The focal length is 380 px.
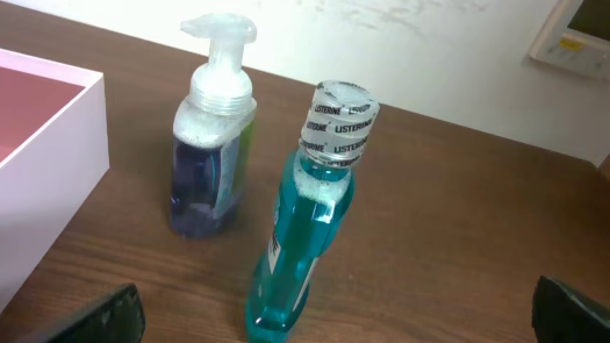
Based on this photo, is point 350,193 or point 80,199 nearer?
point 350,193

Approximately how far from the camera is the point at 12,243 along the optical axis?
0.226 m

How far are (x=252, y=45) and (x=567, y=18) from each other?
0.471m

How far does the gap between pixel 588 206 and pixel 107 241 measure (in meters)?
0.611

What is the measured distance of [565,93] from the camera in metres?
0.599

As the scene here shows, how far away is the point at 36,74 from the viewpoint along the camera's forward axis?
29.2cm

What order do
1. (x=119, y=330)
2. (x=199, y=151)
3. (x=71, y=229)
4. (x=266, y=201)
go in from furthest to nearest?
(x=266, y=201), (x=71, y=229), (x=199, y=151), (x=119, y=330)

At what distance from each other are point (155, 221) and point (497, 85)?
1.812ft

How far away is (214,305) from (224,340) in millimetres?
27

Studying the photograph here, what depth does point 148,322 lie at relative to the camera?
249 millimetres

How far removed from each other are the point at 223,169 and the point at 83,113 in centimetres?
10.6

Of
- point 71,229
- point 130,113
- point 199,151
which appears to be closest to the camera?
point 199,151

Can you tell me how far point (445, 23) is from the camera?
1.795ft

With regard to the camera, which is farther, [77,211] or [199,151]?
[77,211]

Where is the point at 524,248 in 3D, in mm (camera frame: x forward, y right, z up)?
(410, 247, -86)

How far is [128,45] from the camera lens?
557 mm

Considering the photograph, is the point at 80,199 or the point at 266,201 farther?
the point at 266,201

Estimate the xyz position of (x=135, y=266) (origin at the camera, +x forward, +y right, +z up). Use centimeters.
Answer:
(27.8, -12.2, -6.9)

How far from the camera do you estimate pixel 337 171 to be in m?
0.186

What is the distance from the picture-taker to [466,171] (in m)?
0.516

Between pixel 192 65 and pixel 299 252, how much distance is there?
442 mm

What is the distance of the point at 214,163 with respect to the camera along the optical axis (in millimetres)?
269

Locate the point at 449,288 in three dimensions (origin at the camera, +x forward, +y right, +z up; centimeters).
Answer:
(33.4, 13.0, -10.6)
